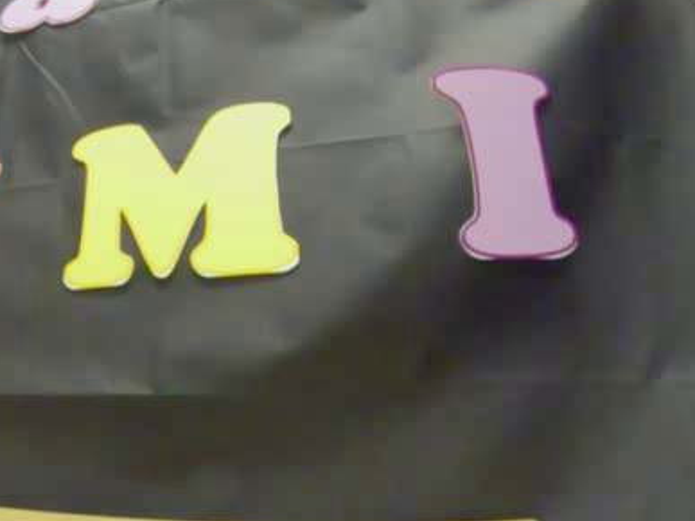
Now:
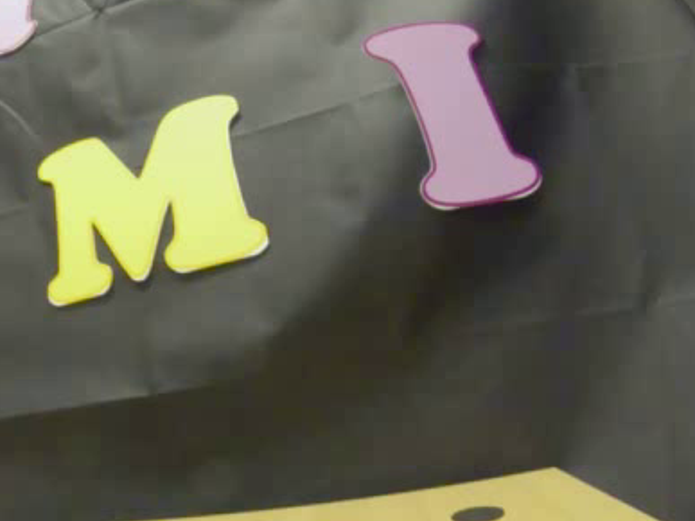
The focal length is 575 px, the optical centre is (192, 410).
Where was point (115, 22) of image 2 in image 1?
[180, 11]
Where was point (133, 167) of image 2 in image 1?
[172, 162]
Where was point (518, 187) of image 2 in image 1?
[553, 247]
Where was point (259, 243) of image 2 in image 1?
[289, 260]
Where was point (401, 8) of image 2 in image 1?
[474, 47]
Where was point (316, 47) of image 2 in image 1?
[382, 72]
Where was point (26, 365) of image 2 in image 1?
[29, 345]
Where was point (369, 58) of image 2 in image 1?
[433, 93]
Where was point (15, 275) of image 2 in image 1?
[32, 251]
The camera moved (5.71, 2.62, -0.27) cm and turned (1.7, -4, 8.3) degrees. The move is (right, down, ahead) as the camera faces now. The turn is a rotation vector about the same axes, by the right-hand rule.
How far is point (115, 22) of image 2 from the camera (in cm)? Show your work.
In image 1: (180, 11)
Lens distortion: too large to triangulate
Estimated depth: about 75.9 cm
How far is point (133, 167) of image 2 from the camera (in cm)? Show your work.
In image 1: (172, 162)
Lens distortion: too large to triangulate
Estimated depth: about 77.6 cm
